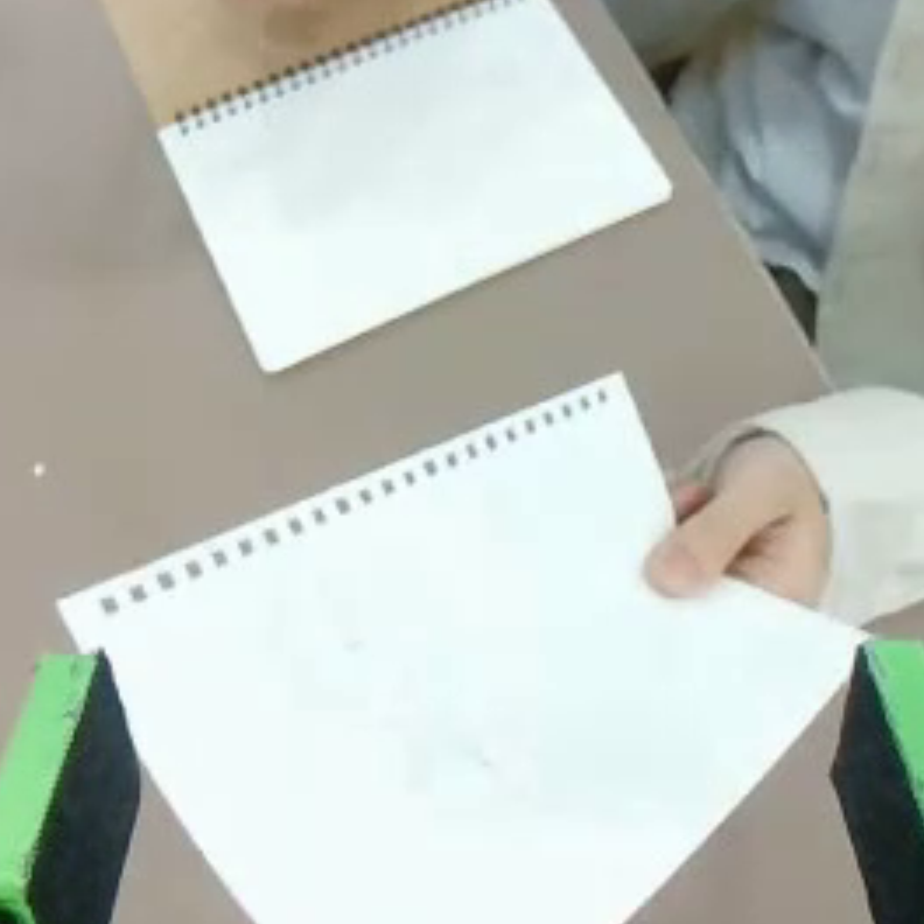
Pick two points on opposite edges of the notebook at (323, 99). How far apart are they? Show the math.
Actual span ≈ 20.6 cm
Edges: (173, 165), (548, 1)
Span in the image = √((548 - 173)² + (165 - 1)²) = 409 px
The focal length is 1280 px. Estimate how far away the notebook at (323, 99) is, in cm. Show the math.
Distance from the camera = focal length · actual span / span in the image = 1280 · 20.6 / 409 = 64.5 cm
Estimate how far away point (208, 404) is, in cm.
54.0
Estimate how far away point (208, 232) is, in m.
0.57
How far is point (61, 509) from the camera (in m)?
0.52
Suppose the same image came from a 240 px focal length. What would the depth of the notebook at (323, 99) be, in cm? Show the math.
Distance from the camera = focal length · actual span / span in the image = 240 · 20.6 / 409 = 12.1 cm
